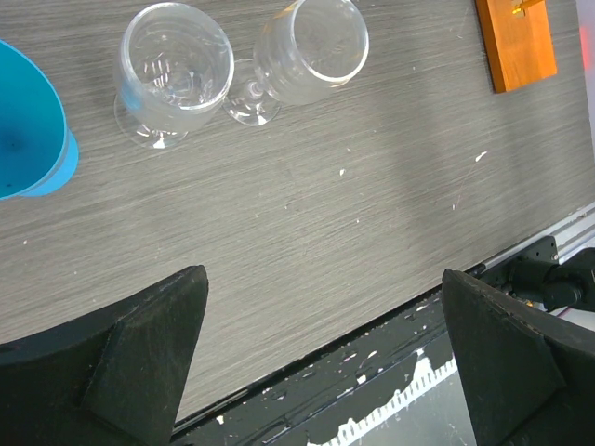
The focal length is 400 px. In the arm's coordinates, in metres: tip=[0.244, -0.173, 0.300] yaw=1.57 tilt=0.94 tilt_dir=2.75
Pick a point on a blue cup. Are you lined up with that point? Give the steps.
Blue cup: pixel (6, 141)
Going straight down, the gripper lands at: (191, 234)
Error right in the picture ≈ -0.138 m
Error up in the picture ≈ 0.073 m
Picture right, in the arm's axes = (cos(yaw), sin(yaw)) = (cos(1.57), sin(1.57)) = (0.001, 1.000)
Picture up, in the arm's axes = (-sin(yaw), cos(yaw)) = (-1.000, 0.001)
Move = error right × picture right + error up × picture up = -0.138 × (0.001, 1.000) + 0.073 × (-1.000, 0.001) = (-0.073, -0.138) m
New position = tip + move = (0.244, -0.173) + (-0.073, -0.138) = (0.171, -0.311) m
Length of the move = √((-0.073)² + (-0.138)²) = 0.156 m
Lined up (within 0.02 m)? 0.156 ≥ 0.02, so no
